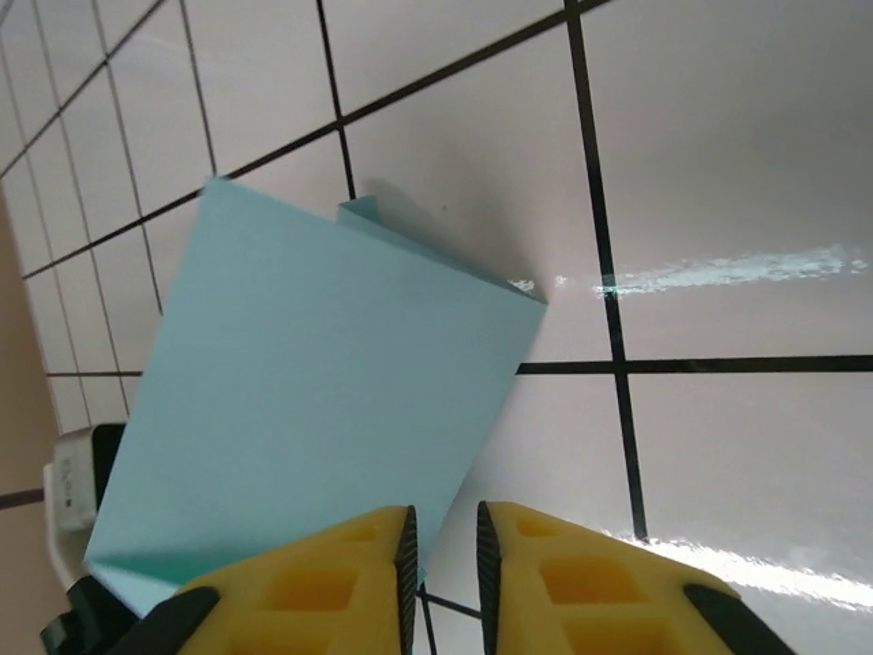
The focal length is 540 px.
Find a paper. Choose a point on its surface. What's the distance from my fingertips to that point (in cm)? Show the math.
Where the fingertips would meet: pixel (448, 532), depth ≈ 9.3 cm
Paper: pixel (334, 362), depth ≈ 15.0 cm
Forward = object depth - fingertip depth = 15.0 - 9.3 = 5.7 cm
Right of the fingertips ≈ -3.0 cm
Down from the fingertips ≈ -2.6 cm
Straight-line distance = sqrt(forward^2 + right^2 + down^2) = sqrt(5.7^2 + (-3.0)^2 + (-2.6)^2) = 6.9 cm
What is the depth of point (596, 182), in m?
0.151
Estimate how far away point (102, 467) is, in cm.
22.5
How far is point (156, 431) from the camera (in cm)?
14.0
